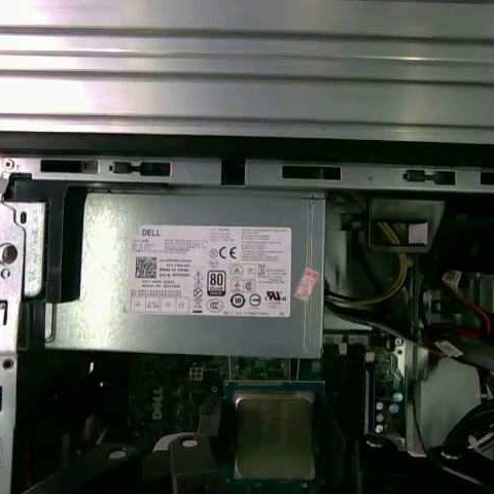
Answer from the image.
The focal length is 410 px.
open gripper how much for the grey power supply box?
Roughly 7.9 centimeters
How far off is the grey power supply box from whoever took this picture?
Roughly 19.6 centimeters
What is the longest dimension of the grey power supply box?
Roughly 11.4 centimeters
